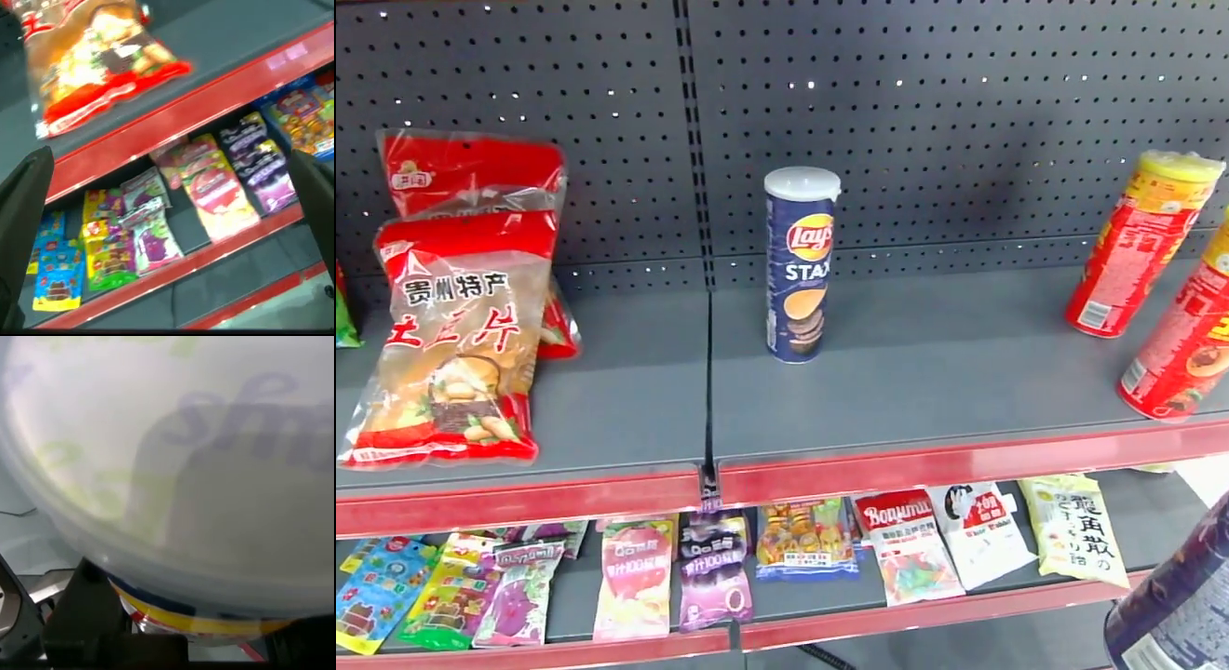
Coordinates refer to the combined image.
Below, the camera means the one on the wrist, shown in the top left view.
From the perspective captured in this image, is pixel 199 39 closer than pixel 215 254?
Yes

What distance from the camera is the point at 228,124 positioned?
80.4 centimetres

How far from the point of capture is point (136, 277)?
65.1 cm

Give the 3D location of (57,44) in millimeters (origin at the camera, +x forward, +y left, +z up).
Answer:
(336, 123, 137)

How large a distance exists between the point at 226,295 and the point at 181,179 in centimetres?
45.6

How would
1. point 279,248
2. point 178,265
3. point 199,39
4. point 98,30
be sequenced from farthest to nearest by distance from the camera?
point 279,248, point 178,265, point 199,39, point 98,30

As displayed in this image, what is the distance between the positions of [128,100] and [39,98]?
4.16 inches

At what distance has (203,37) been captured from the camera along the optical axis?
0.374 metres

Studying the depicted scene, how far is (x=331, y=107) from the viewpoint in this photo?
0.732 metres

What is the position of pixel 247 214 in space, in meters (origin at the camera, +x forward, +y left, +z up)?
(0.664, -0.171, -0.103)

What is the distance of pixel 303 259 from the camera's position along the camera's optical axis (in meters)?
0.965

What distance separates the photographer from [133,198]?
2.497 ft

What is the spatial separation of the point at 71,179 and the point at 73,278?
1.438ft

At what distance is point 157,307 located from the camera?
97.4 cm

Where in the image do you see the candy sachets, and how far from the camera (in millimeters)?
(224, 185), 690 millimeters

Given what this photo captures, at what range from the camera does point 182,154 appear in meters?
0.787

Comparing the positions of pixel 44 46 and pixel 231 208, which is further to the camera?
pixel 231 208

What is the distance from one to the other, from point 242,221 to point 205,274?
1.351 ft
